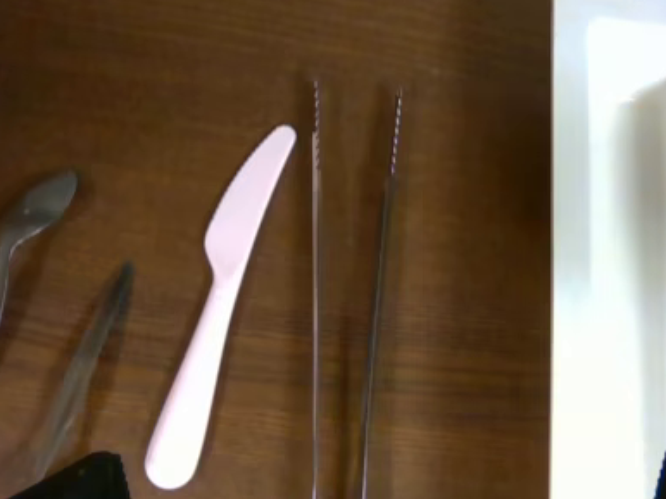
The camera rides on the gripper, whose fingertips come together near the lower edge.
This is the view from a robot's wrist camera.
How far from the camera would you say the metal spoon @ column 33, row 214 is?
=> Approx. 254 mm
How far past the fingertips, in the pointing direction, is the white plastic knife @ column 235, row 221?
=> Approx. 177 mm
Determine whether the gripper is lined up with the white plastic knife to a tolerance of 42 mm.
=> No
